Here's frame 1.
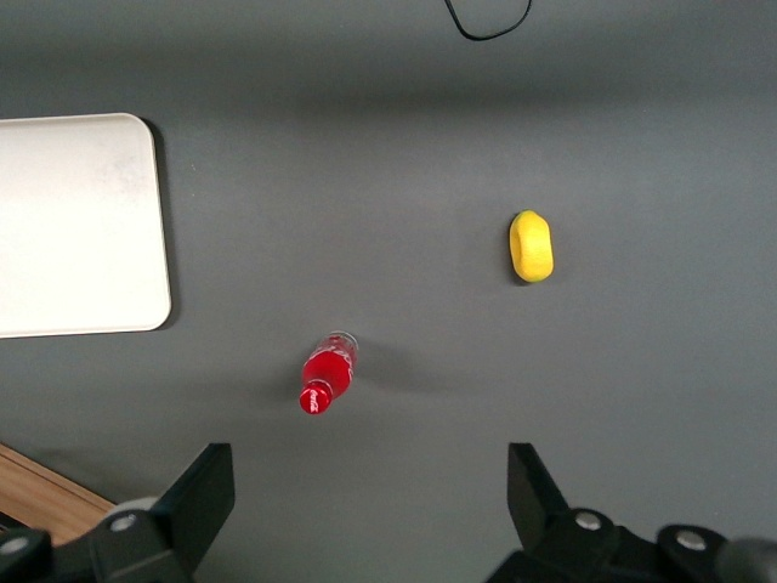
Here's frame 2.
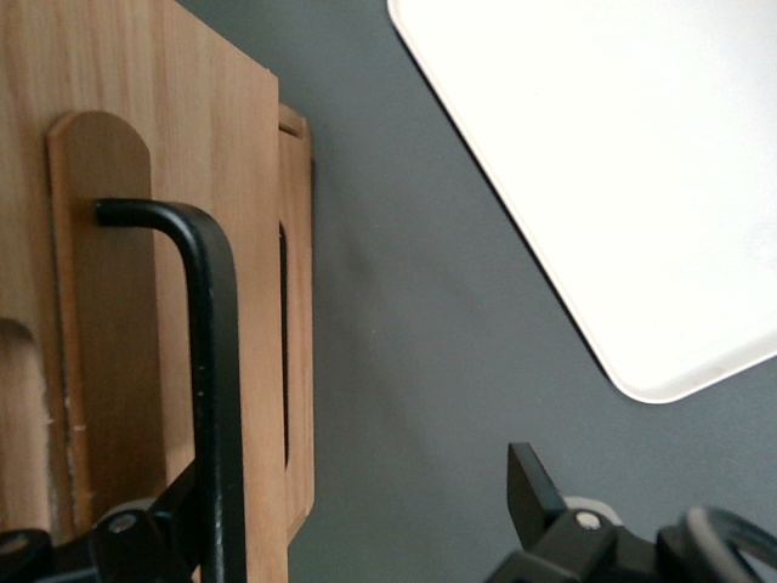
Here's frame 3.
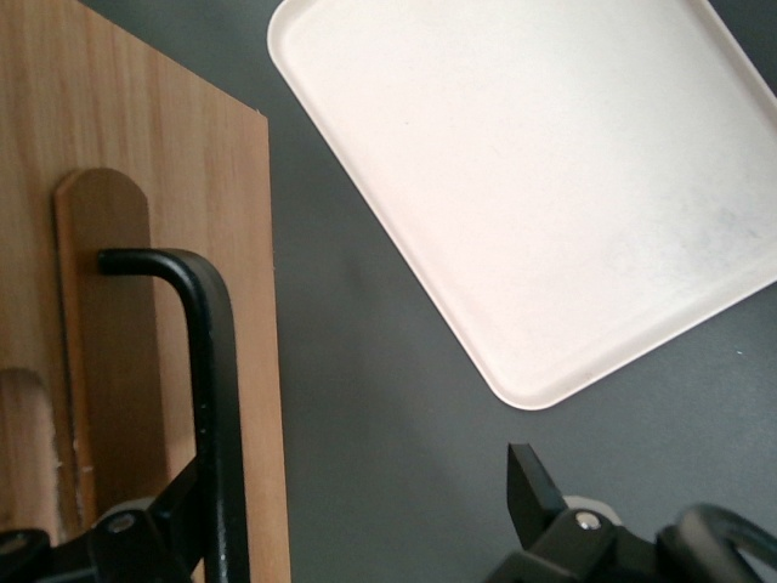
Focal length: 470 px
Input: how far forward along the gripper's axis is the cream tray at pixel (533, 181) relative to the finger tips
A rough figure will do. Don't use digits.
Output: Two hundred twenty millimetres
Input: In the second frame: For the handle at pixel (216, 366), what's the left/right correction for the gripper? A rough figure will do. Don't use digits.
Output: Left: thirty-three millimetres
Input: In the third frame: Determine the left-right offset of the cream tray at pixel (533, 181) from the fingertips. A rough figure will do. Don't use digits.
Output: Right: one hundred fifteen millimetres
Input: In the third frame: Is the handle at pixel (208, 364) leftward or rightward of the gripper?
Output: Left
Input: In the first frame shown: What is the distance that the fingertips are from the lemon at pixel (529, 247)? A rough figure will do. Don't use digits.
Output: Four hundred thirty-five millimetres
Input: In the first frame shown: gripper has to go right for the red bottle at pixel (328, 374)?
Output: No
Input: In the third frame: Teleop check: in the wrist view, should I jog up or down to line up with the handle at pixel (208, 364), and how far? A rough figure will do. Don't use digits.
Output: Up: thirty-nine millimetres
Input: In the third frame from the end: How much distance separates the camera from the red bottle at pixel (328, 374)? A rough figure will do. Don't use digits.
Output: Four hundred sixty-one millimetres
